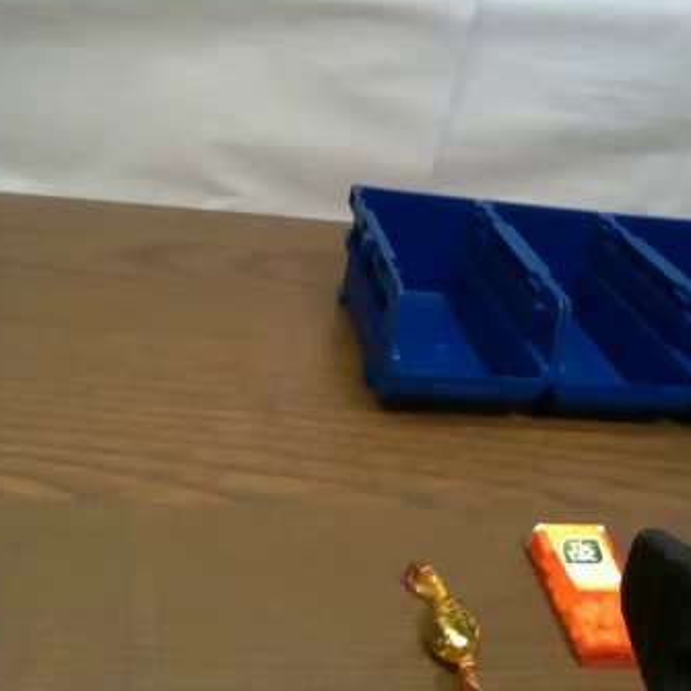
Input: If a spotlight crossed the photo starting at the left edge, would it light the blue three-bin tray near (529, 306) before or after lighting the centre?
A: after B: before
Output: A
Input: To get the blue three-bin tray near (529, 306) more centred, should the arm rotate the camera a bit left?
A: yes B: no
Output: B
